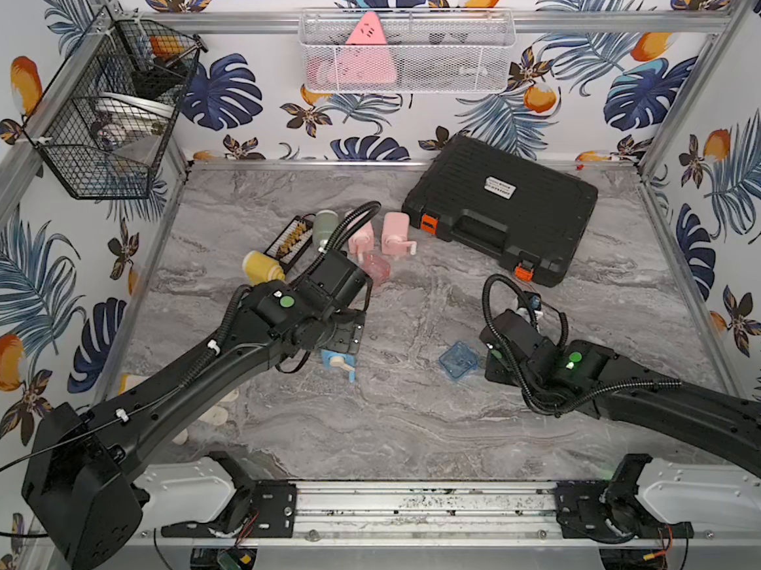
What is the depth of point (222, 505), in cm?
63.2
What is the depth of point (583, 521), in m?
0.745
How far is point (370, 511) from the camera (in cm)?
77.1
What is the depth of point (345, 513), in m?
0.771
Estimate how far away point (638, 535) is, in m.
0.674
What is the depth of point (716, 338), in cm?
100.6
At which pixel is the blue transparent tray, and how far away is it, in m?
(457, 359), 0.922 m
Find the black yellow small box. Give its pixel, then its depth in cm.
(289, 239), 108.0 cm
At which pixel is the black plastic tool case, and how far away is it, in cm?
(548, 217), 104.9 cm
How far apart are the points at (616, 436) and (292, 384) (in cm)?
57.2
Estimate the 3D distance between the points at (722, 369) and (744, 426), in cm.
57.3
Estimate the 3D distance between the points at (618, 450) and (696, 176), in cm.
62.6
